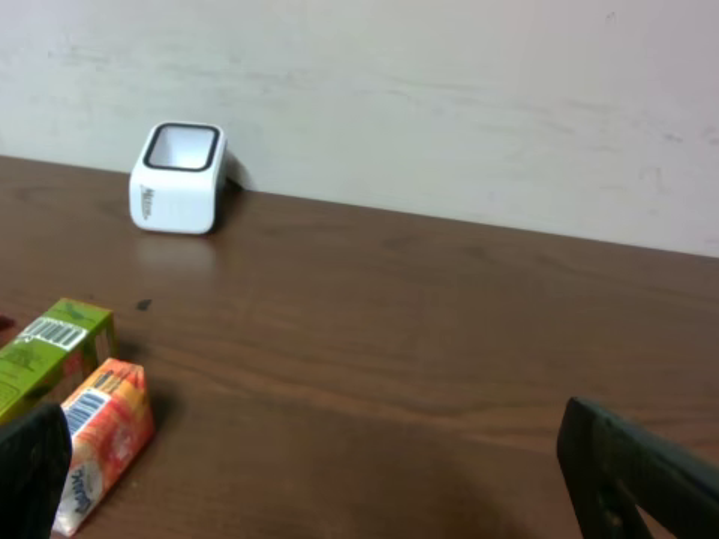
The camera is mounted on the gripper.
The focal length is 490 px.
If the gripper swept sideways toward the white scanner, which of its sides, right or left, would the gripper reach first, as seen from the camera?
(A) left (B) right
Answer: (B) right
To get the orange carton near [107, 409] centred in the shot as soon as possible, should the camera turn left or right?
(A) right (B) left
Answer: (B) left
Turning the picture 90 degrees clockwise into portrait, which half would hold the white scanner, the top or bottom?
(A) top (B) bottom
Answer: (A) top
